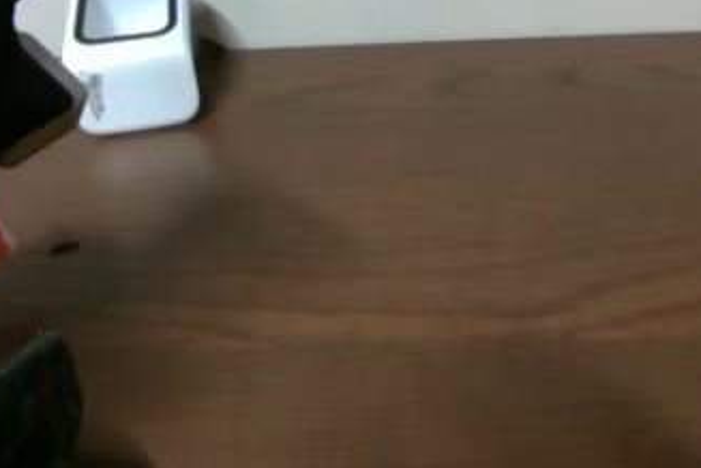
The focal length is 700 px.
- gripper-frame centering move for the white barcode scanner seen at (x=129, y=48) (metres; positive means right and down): -0.197, 0.071
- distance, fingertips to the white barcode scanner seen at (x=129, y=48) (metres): 0.434
